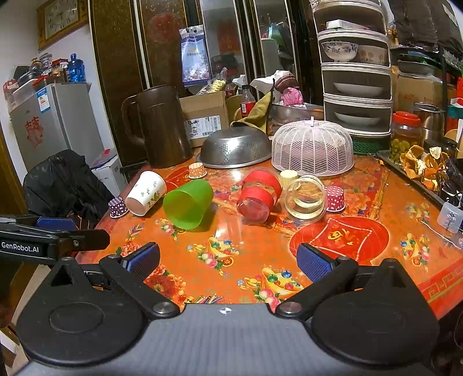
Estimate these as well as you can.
- From the green plastic cup at (188, 203), how far is the white paper cup at (146, 192)? Round it.
- Around 12 centimeters.
- How long is the white paper cup at (146, 192) in actual size? Round it.
- Around 10 centimeters.
- Which is nearer to us in this shot, the green plastic cup at (188, 203) or the white paper cup at (146, 192)?
- The green plastic cup.
